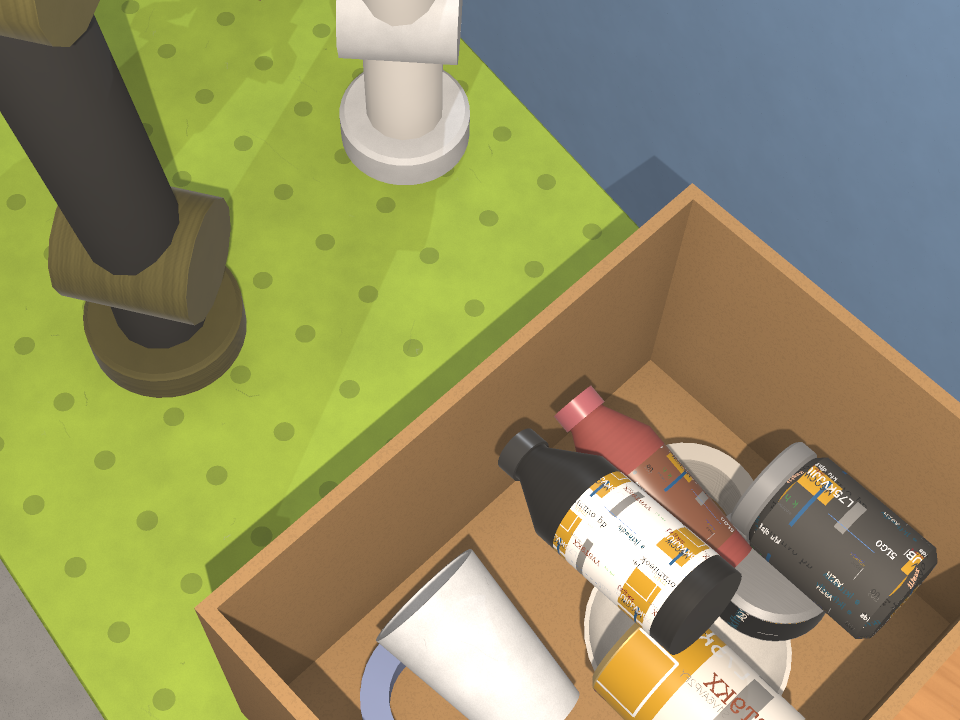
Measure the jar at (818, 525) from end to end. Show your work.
Real size ≈ 11.1 cm
Endpoints: (759, 474), (905, 601)
Size in the image = √((905 − 759)² + (601 − 474)²) = 194 px
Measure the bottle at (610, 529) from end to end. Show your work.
Real size ≈ 15.7 cm
Endpoints: (509, 441), (714, 621)
Size in the image = √((714 − 509)² + (621 − 441)²) = 273 px
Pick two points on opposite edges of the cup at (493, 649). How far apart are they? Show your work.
Real size ≈ 6.9 cm
Endpoints: (437, 692), (527, 625)
Size in the image = √((527 − 437)² + (692 − 625)²) = 112 px
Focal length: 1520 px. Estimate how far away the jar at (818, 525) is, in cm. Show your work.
Depth = focal length × real size ÷ size in the image = 1520 × 11.1 ÷ 194 = 87.0 cm
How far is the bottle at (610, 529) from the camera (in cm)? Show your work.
Depth = focal length × real size ÷ size in the image = 1520 × 15.7 ÷ 273 = 87.4 cm
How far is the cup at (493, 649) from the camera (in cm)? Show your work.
Depth = focal length × real size ÷ size in the image = 1520 × 6.9 ÷ 112 = 93.6 cm
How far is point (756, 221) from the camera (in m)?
1.63
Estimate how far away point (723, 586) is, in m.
0.84
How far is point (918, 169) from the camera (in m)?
1.35
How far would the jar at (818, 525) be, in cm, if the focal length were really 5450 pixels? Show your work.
Depth = focal length × real size ÷ size in the image = 5450 × 11.1 ÷ 194 = 311.8 cm
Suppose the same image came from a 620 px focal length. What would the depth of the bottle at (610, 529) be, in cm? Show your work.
Depth = focal length × real size ÷ size in the image = 620 × 15.7 ÷ 273 = 35.7 cm
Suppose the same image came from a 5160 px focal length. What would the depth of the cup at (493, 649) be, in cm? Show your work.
Depth = focal length × real size ÷ size in the image = 5160 × 6.9 ÷ 112 = 317.9 cm
